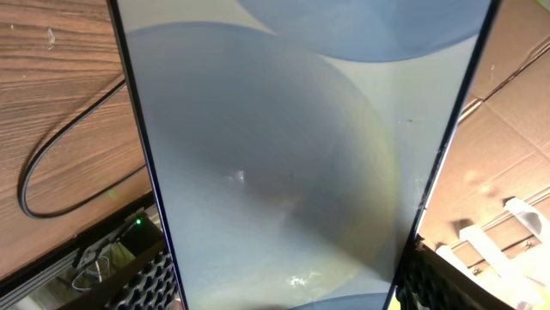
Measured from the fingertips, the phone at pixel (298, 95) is 0.057 m away.
